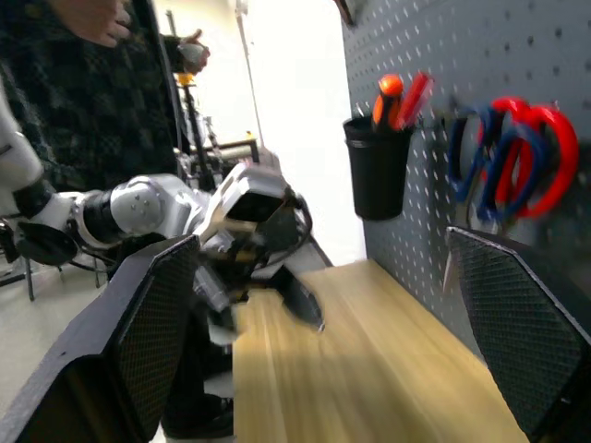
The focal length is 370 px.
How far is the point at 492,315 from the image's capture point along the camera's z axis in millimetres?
82

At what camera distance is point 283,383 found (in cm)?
43.2

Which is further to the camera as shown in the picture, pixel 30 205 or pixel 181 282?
pixel 30 205

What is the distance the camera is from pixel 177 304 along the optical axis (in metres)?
0.084

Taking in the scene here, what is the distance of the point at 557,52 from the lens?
0.834 ft

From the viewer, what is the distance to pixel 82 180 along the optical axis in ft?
2.626

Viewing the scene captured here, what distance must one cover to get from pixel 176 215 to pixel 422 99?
0.280m

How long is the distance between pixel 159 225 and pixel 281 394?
0.766ft

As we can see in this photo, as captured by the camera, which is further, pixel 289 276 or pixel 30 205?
pixel 30 205

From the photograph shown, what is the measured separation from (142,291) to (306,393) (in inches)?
15.33

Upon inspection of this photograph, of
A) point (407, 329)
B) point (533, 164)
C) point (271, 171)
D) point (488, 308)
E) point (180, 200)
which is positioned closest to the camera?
point (488, 308)

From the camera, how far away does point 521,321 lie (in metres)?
0.072

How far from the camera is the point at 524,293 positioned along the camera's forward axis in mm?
71

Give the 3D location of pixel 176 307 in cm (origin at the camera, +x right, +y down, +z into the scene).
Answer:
(-2.6, 1.9, 8.3)

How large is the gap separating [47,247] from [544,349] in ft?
1.535

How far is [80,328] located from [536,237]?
337 millimetres

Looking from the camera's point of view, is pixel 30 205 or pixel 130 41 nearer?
pixel 30 205

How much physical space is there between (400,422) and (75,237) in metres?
0.400

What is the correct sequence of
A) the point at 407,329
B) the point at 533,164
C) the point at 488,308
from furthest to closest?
the point at 407,329 > the point at 533,164 > the point at 488,308

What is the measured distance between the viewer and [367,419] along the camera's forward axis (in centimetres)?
36.5

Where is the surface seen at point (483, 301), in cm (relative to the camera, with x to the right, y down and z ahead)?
(4.6, 1.9, 8.6)

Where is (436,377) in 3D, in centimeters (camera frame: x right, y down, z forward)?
(16.5, 17.5, 41.0)

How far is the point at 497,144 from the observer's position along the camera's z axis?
26.4 centimetres
